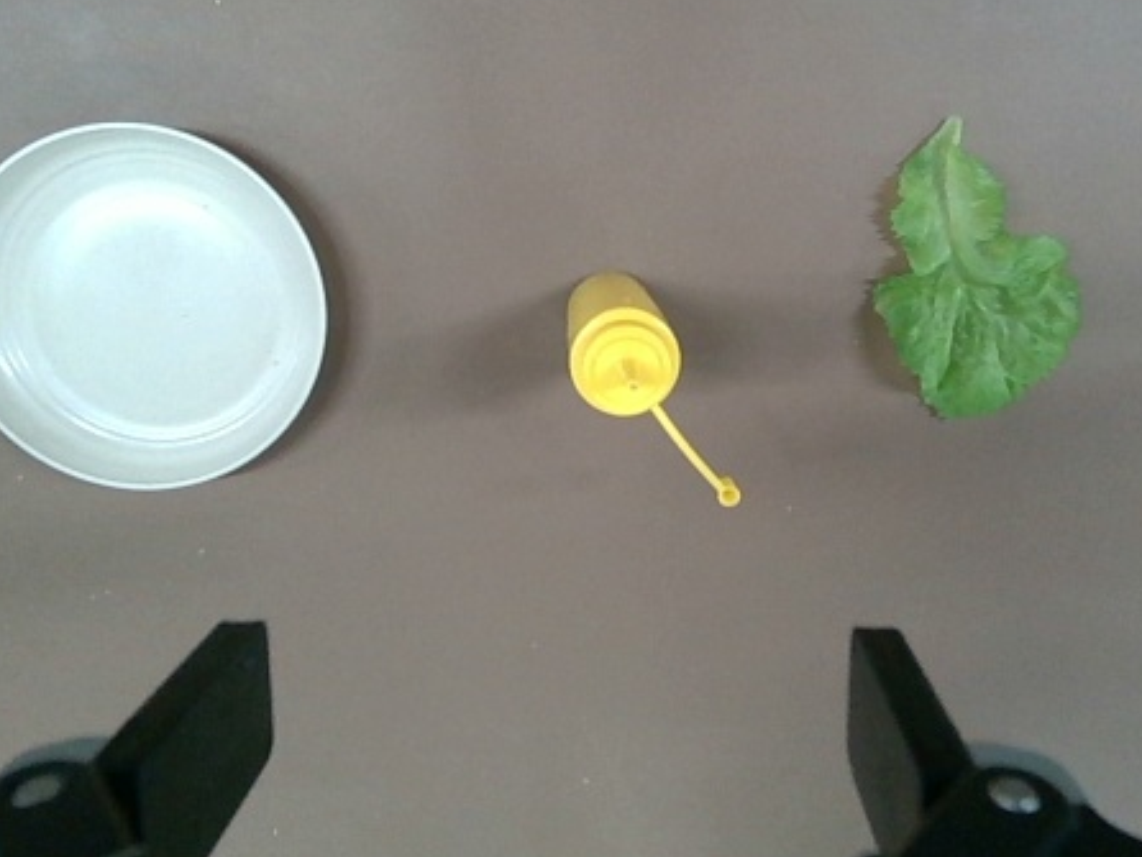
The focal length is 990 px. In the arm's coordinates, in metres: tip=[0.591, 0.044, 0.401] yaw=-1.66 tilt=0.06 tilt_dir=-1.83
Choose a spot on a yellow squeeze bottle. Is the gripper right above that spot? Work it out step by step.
Yellow squeeze bottle: pixel (623, 349)
Where the gripper would land: (567, 334)
Gap right in the picture ≈ 0.023 m
Gap up in the picture ≈ 0.003 m
Picture right, in the arm's axes = (cos(yaw), sin(yaw)) = (cos(-1.66), sin(-1.66)) = (-0.089, -0.996)
Picture up, in the arm's axes = (-sin(yaw), cos(yaw)) = (0.996, -0.089)
Move = gap right × picture right + gap up × picture up = 0.023 × (-0.089, -0.996) + 0.003 × (0.996, -0.089) = (0.001, -0.023) m
Target = tip + move = (0.591, 0.044) + (0.001, -0.023) = (0.592, 0.021) m
Distance to move = √(0.001² + (-0.023)²) = 0.023 m
Lined up (within 0.02 m)? 0.023 ≥ 0.02, so no
